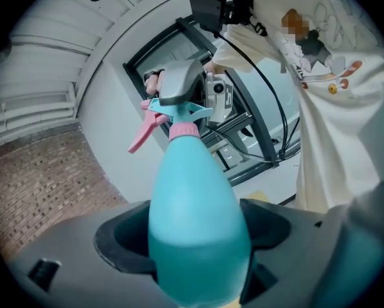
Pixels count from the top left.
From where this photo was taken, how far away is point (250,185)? 41.2in
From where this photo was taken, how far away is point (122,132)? 37.1in
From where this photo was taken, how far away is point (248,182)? 43.5in
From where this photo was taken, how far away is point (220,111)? 7.7in
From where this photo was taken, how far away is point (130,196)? 50.2in
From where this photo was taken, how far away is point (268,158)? 40.4in
